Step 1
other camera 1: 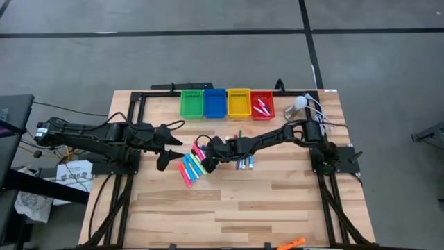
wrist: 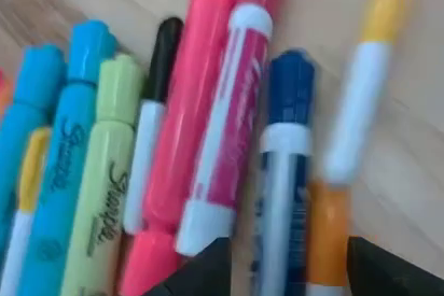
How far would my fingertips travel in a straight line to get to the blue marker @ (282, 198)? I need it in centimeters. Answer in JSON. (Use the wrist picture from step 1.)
{"answer_cm": 1.6}

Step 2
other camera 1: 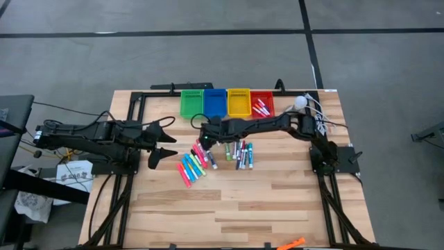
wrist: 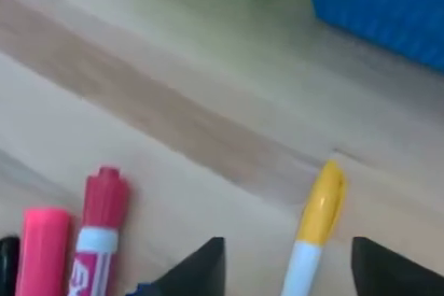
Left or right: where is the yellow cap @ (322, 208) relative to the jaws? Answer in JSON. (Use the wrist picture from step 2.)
{"answer": "right"}

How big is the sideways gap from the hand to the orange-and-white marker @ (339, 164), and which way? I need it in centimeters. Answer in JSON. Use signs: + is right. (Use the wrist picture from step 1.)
{"right_cm": 1.7}

